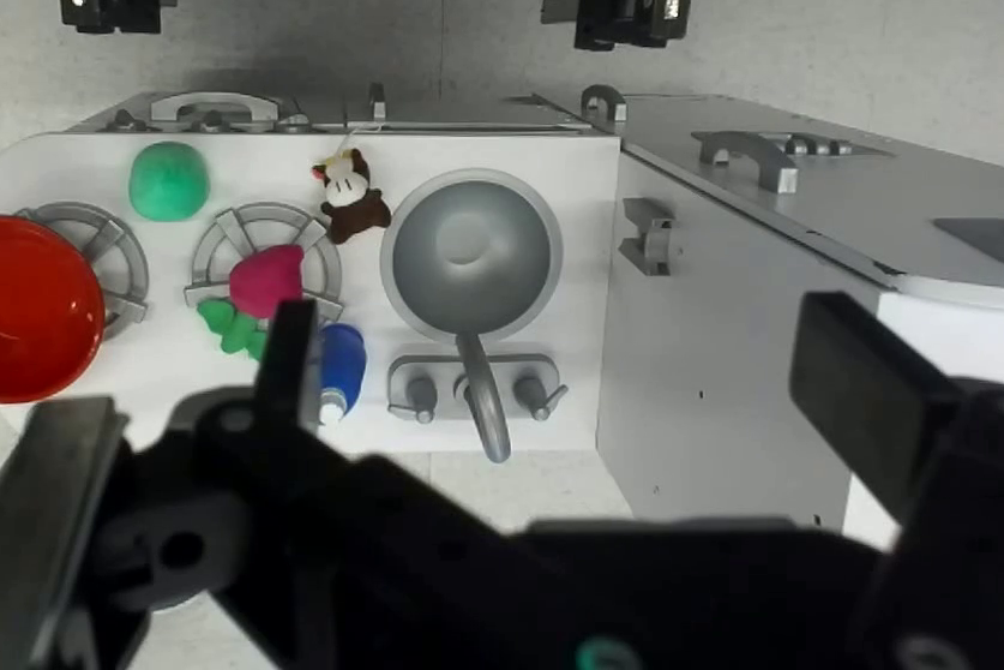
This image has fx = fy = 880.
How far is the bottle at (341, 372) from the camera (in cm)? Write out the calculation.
Real span: about 8.3 cm
Edge pixels: (341, 418), (343, 325)
Apparent span = sqrt((343 - 341)^2 + (418 - 325)^2) = 93 px
Depth = focal length * real span / apparent span = 880 * 8.3 / 93 = 78.5 cm
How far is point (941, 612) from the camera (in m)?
0.074
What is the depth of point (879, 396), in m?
0.135
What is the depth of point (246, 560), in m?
0.115
